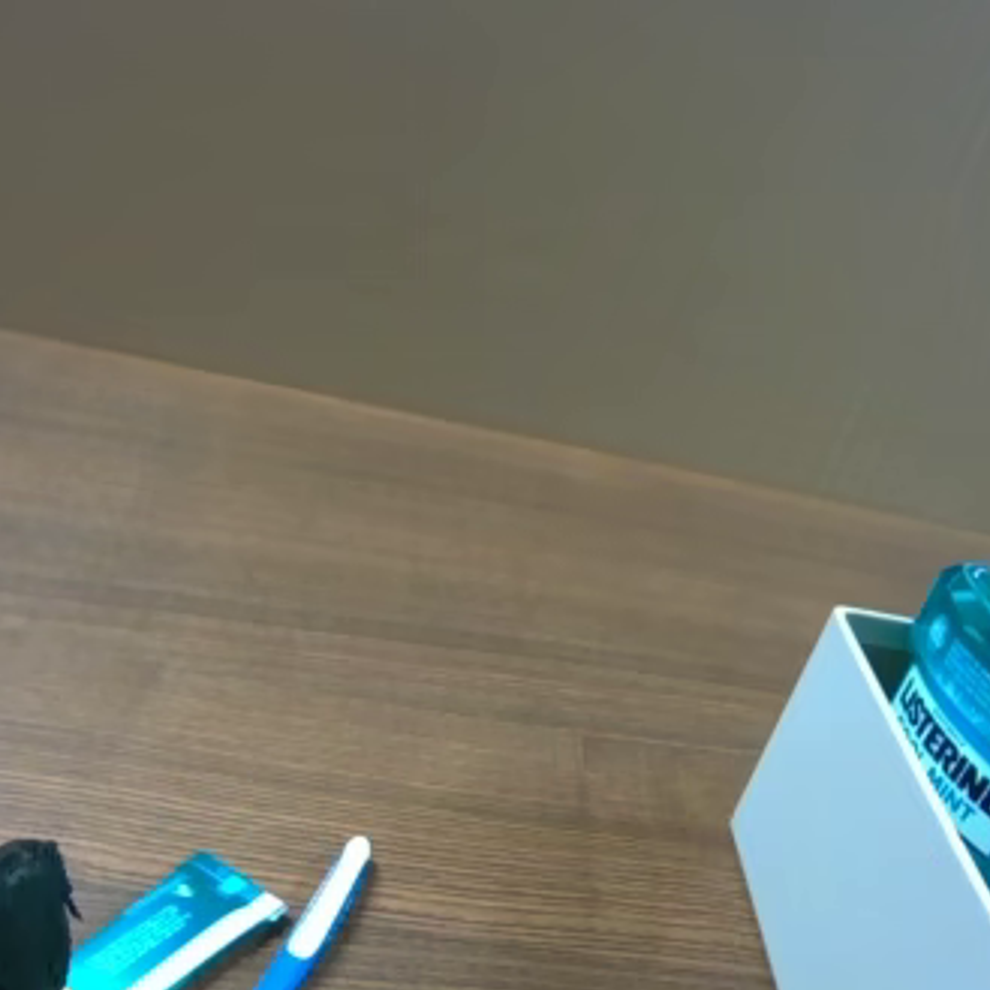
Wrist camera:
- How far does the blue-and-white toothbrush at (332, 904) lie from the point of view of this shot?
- Approximately 0.279 meters
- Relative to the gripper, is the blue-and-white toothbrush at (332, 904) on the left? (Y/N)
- Y
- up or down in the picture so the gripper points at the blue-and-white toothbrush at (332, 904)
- Down
